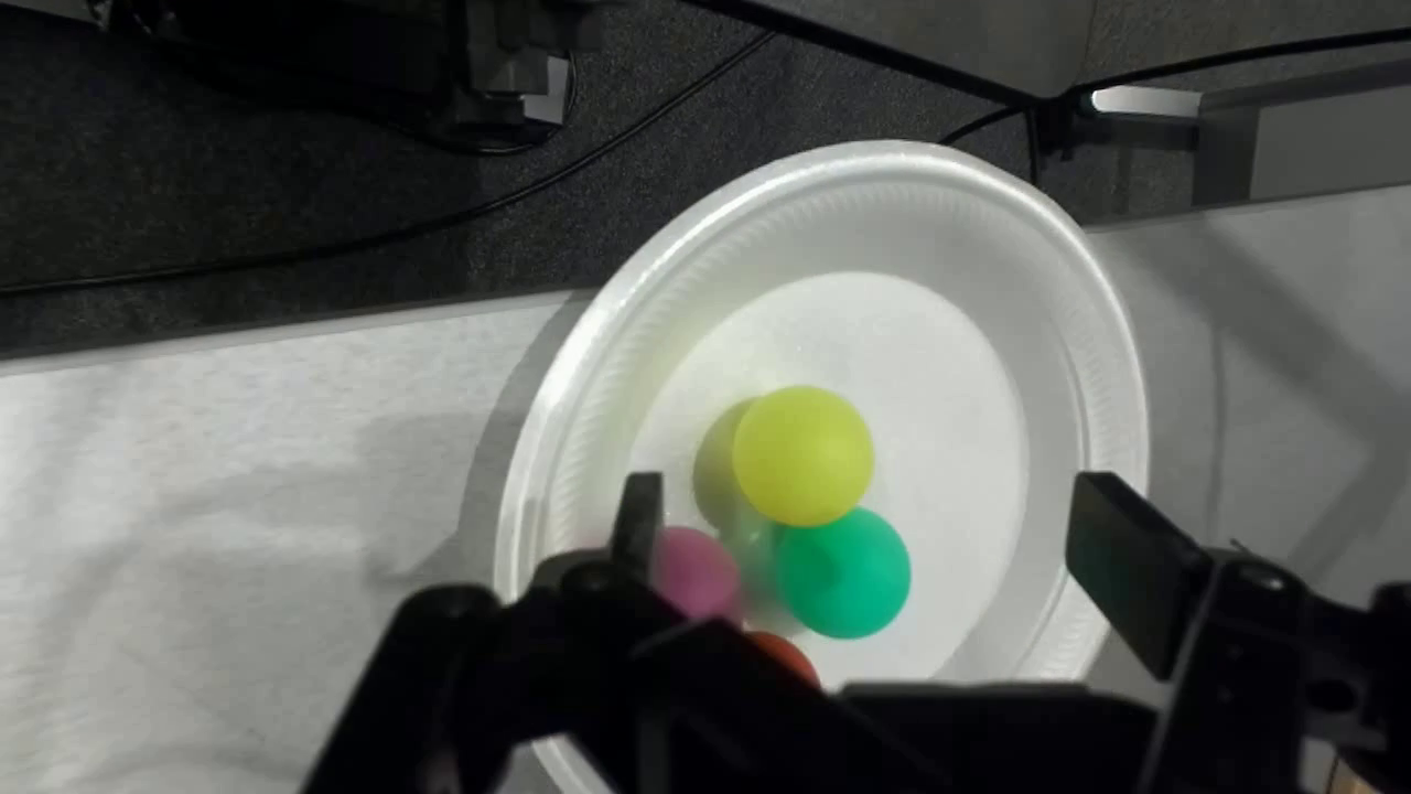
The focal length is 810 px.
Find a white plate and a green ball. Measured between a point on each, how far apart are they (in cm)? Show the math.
White plate: pixel (874, 274), depth ≈ 24.7 cm
Green ball: pixel (840, 560), depth ≈ 23.0 cm
Difference in the image plane ≈ 8.5 cm
Depth difference = 24.7 − 23.0 = 1.7 cm
Distance = √(difference in the image plane² + depth difference²) = √(8.5² + 1.7²) = 8.7 cm
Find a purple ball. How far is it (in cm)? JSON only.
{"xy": [692, 564], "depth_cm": 21.7}
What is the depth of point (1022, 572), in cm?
28.7
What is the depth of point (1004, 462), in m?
0.284
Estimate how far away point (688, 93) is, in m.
1.038
